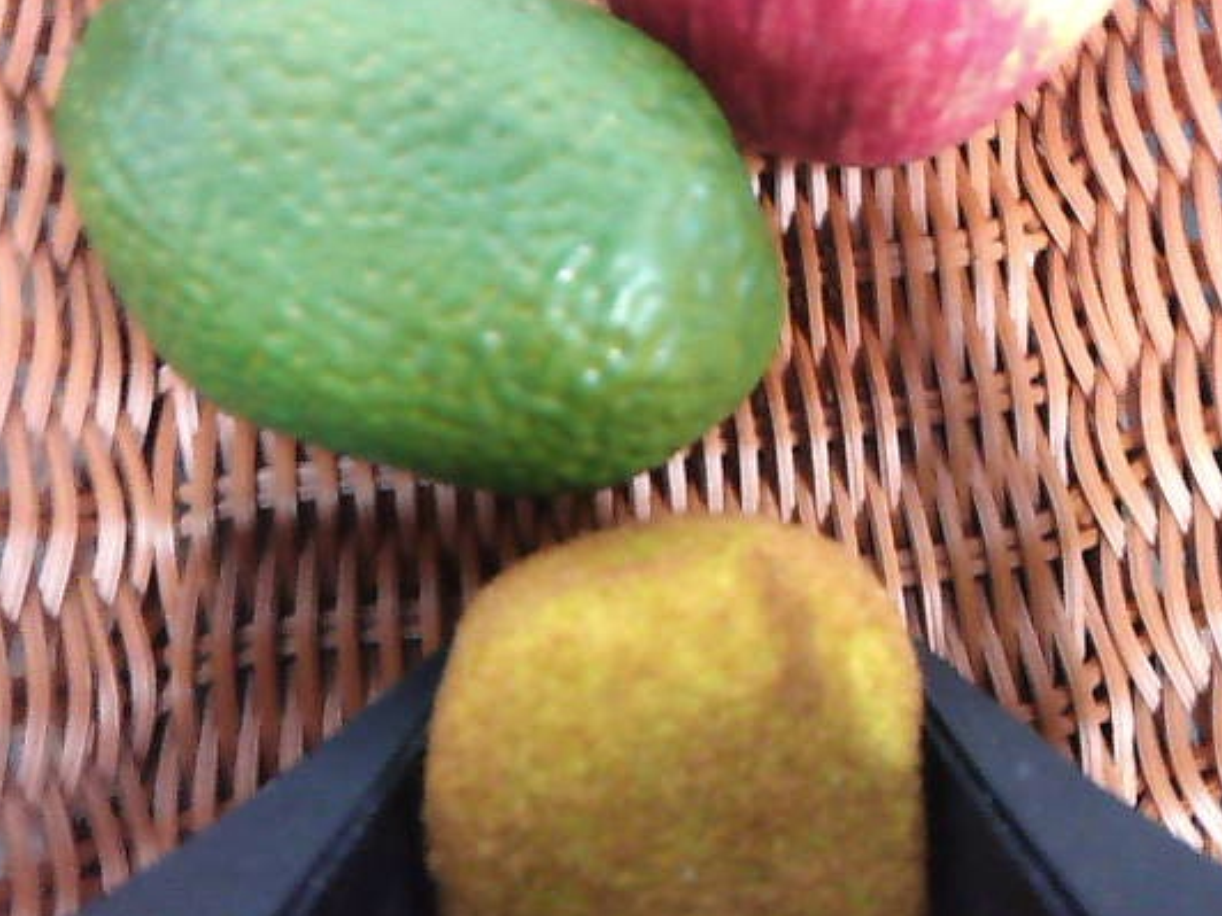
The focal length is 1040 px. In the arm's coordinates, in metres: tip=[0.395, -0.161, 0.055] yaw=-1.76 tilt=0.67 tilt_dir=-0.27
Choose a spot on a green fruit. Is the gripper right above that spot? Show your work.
Green fruit: pixel (414, 205)
Going straight down, the gripper lands at: (687, 665)
Offset right in the image ≈ -0.029 m
Offset up in the image ≈ 0.042 m
Image right, in the arm's axes = (cos(yaw), sin(yaw)) = (cos(-1.76), sin(-1.76)) = (-0.188, -0.982)
Image up, in the arm's axes = (-sin(yaw), cos(yaw)) = (0.982, -0.188)
Move = offset right * image right + offset up * image up = -0.029 * (-0.188, -0.982) + 0.042 * (0.982, -0.188) = (0.047, 0.021) m
Target = tip + move = (0.395, -0.161) + (0.047, 0.021) = (0.442, -0.140) m
Distance to move = sqrt(0.047^2 + 0.021^2) = 0.051 m
Lined up (within 0.02 m)? 0.051 >= 0.02, so no
